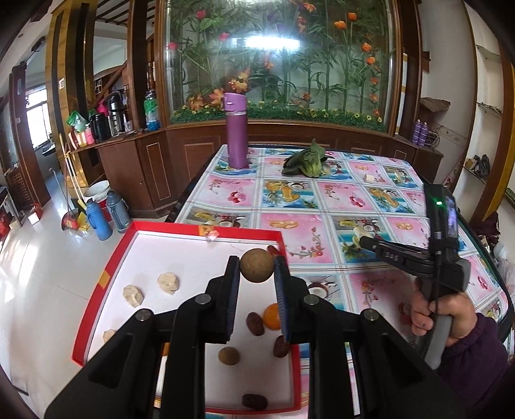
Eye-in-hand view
<question>Estimate the purple flask's real width, not how big it looks in the image.</question>
<answer>about 2.3 inches</answer>
<question>What distance separates the orange fruit at x=272, y=317 from the leafy green vegetable at x=306, y=161?</question>
<answer>about 16.4 inches</answer>
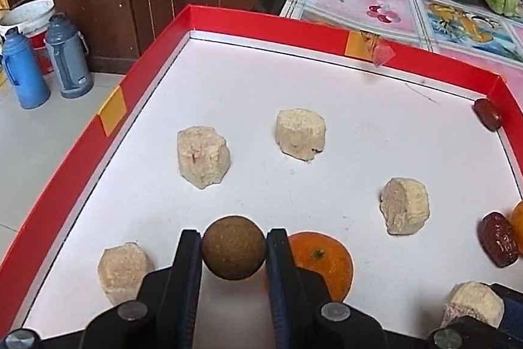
<question>Estimate the round brown rough-skinned fruit's real width, not how big it looks in the image.</question>
<answer>about 0.8 inches</answer>
<question>What distance separates the round brown rough-skinned fruit at x=233, y=247 from the red-rimmed white tray at x=359, y=41?</question>
<answer>about 8.2 inches</answer>
